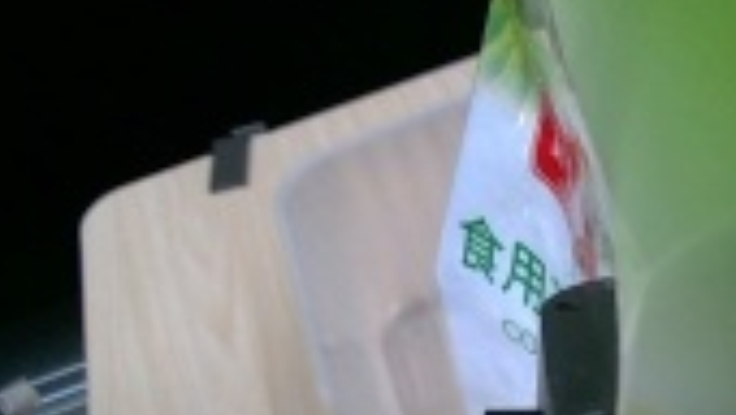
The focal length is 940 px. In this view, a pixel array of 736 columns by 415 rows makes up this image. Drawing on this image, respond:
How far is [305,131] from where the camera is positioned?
55.4 centimetres

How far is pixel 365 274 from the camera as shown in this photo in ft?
1.354

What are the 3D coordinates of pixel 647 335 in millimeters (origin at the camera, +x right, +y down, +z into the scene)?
(20, 9, 66)

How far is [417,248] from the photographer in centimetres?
41.6

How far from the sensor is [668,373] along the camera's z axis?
0.066 m

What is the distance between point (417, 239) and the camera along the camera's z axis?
41.5 cm

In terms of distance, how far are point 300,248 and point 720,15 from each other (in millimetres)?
298

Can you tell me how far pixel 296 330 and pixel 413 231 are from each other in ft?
0.256

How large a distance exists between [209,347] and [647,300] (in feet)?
1.318

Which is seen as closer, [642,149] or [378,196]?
[642,149]

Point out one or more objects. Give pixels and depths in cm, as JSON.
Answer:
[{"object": "bin", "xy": [357, 287], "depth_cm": 40.9}]

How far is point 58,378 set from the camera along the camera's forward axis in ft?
4.405

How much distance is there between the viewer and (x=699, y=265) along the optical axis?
0.063 metres

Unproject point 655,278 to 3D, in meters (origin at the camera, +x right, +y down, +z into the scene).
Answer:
(0.021, 0.005, 0.065)

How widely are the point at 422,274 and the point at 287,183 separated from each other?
86mm

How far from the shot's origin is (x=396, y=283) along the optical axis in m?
0.424
